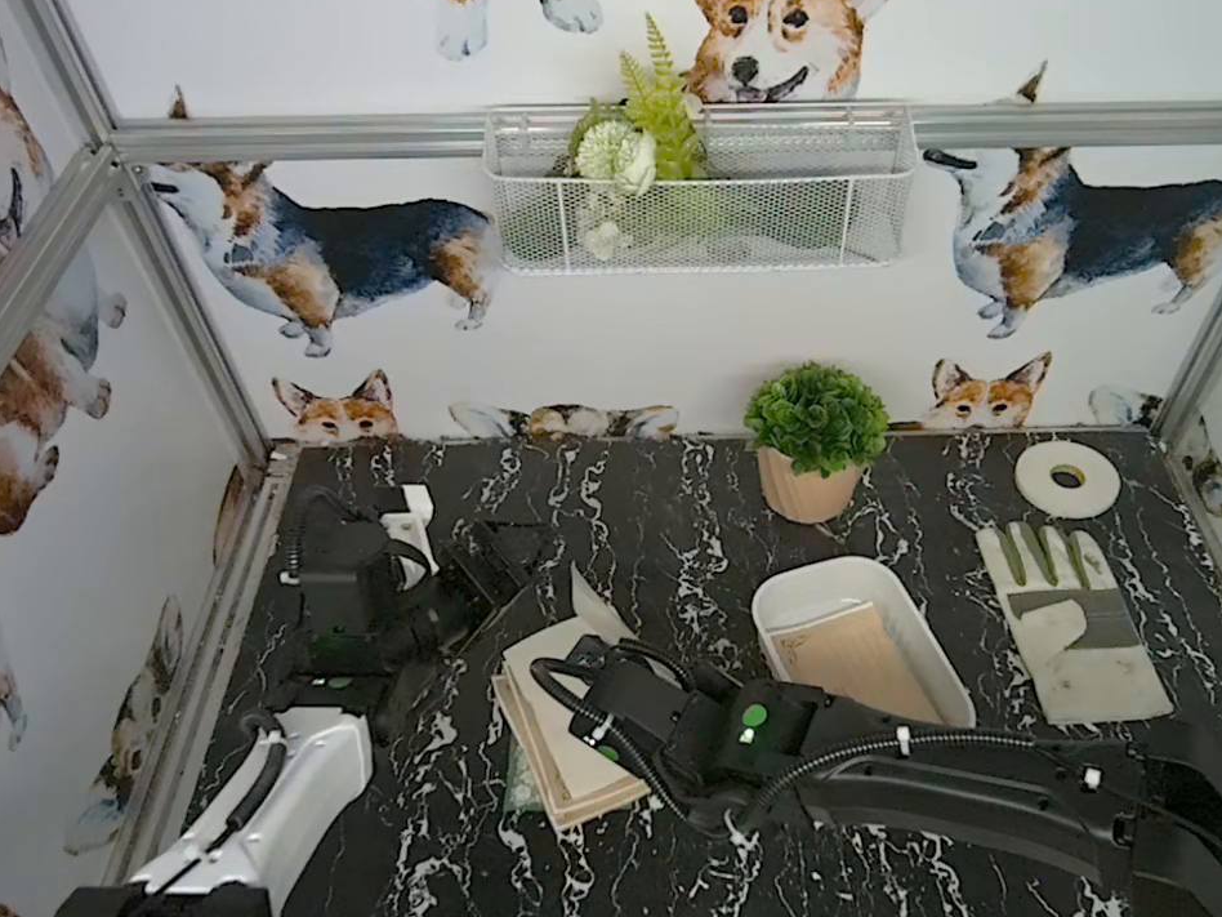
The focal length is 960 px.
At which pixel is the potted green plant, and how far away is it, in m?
(816, 428), 1.013 m
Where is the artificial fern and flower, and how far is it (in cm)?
(652, 134), 82.9 cm
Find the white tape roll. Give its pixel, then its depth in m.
(1102, 486), 1.186 m
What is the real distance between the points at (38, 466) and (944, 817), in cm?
79.6
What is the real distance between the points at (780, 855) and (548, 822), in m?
0.219
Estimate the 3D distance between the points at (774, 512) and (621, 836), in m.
0.428
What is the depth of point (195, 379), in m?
1.137
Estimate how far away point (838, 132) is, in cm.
92.7
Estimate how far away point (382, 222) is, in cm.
102.7
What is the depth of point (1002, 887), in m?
0.881
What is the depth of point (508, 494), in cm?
118.7
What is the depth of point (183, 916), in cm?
45.9
